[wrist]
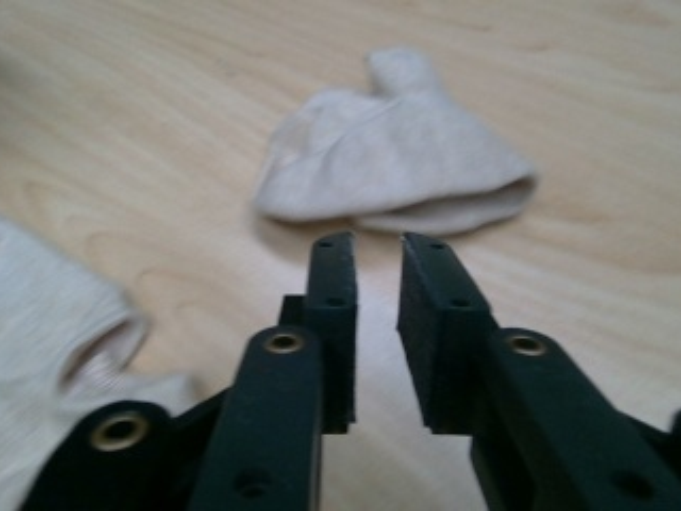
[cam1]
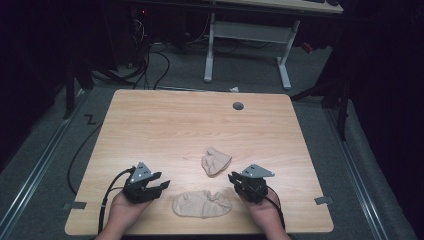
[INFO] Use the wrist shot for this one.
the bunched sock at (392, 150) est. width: 97 millimetres
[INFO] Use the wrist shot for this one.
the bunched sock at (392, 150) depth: 167 millimetres
